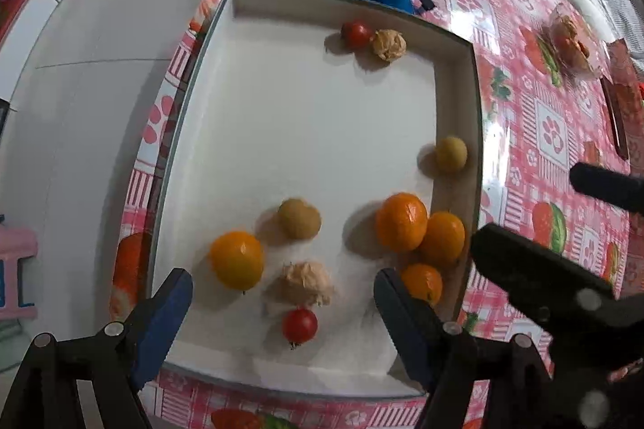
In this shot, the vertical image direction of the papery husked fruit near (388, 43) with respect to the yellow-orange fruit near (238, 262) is up.
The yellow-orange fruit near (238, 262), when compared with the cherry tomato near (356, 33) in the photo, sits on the left.
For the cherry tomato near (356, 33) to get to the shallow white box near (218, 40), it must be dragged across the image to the left.
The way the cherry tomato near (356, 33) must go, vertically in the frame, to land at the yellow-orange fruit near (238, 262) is down.
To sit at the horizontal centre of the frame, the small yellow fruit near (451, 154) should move left.
